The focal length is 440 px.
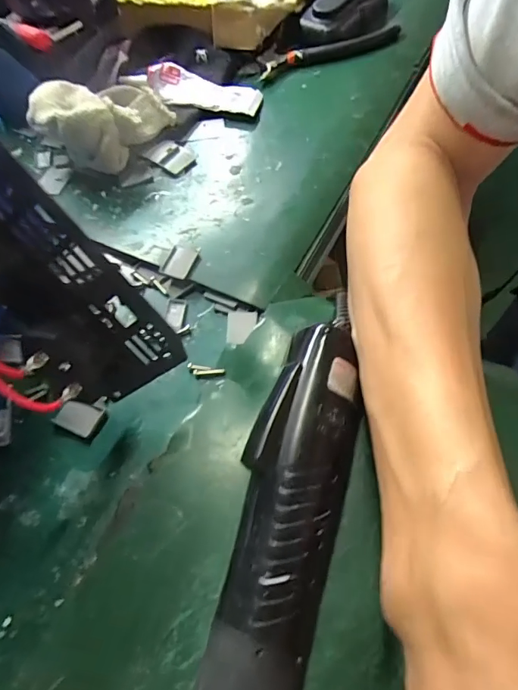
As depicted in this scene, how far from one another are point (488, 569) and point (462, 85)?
198mm

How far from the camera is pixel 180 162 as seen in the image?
1.093 ft

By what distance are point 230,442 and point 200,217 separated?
15.8 cm

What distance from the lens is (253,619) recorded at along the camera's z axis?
15.9 cm

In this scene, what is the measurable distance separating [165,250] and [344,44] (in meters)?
0.27

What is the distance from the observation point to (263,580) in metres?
0.16

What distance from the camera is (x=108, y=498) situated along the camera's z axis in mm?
218

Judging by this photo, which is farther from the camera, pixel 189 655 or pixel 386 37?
pixel 386 37

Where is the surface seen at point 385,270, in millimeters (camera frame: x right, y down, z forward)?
(56, -33, 197)

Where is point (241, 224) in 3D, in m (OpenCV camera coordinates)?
(-0.012, -0.082, 0.299)

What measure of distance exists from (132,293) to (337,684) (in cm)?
18.6

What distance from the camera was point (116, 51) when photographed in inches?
14.82

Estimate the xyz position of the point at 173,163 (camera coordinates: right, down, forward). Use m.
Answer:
(-0.065, -0.136, 0.332)

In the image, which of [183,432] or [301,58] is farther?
[301,58]

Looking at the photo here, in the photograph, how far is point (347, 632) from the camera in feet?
0.61

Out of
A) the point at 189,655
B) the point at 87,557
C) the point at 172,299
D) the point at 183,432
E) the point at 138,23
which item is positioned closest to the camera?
the point at 189,655

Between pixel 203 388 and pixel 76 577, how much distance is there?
0.11 m

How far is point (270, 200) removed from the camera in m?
0.31

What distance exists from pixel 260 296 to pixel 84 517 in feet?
0.50

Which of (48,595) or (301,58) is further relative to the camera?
(301,58)

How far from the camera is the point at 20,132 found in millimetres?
358

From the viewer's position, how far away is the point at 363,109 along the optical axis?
13.93 inches

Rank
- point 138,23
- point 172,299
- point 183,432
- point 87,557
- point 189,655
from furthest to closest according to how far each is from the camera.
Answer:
point 138,23
point 172,299
point 183,432
point 87,557
point 189,655
